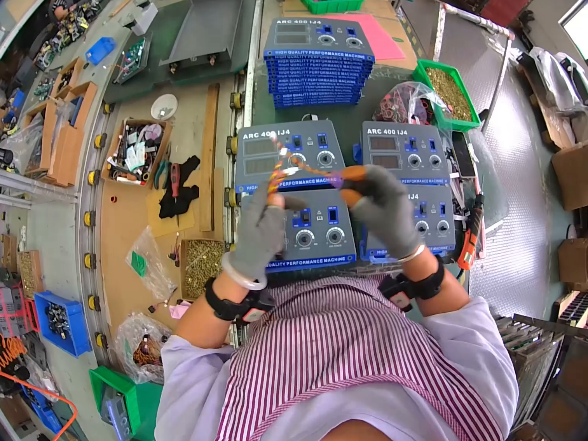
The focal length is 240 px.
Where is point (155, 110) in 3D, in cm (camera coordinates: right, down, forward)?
(-49.3, -38.9, 67.6)

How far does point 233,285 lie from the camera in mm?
297

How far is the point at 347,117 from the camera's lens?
23.81 inches

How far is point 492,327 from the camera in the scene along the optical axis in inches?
8.39

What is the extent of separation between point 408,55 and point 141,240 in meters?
1.136

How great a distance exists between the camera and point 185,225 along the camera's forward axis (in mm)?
636

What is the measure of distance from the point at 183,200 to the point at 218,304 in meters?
0.435

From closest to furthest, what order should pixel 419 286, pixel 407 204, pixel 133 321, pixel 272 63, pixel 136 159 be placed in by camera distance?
pixel 407 204, pixel 419 286, pixel 272 63, pixel 133 321, pixel 136 159

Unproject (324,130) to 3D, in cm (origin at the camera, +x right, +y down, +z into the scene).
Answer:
(6.6, -19.3, 48.6)

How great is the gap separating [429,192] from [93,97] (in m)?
1.196

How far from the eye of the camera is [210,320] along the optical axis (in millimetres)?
299

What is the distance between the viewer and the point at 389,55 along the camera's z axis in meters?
0.656

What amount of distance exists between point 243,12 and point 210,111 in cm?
45.6

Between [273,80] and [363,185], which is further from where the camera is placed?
[273,80]

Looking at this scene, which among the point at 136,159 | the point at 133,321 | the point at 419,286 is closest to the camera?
the point at 419,286

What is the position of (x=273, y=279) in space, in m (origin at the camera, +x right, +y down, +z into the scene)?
(-0.048, 0.138, 0.548)

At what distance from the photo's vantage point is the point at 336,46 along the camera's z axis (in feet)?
1.281

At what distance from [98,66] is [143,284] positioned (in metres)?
0.994

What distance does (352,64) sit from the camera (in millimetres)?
421

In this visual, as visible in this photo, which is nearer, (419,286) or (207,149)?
(419,286)

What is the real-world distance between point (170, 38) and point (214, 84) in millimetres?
322

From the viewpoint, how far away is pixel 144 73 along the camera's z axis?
612mm

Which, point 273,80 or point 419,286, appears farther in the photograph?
point 273,80
